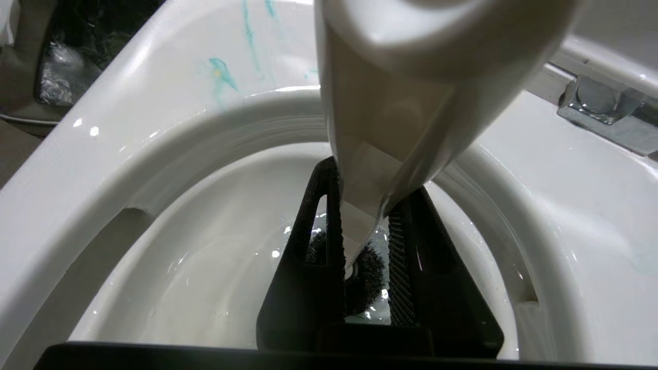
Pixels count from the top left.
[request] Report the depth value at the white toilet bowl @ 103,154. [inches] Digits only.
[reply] 7.4
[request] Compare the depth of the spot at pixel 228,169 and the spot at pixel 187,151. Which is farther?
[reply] spot at pixel 228,169
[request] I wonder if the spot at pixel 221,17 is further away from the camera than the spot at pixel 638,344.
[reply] yes
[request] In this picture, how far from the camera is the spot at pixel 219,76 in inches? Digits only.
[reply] 8.0
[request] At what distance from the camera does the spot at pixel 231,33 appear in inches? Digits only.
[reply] 8.4
